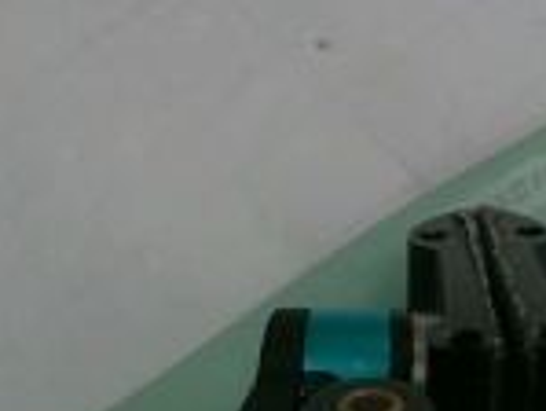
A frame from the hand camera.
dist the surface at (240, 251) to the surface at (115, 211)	22 mm
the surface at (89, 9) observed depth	149 mm
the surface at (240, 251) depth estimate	121 mm
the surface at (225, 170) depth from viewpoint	128 mm
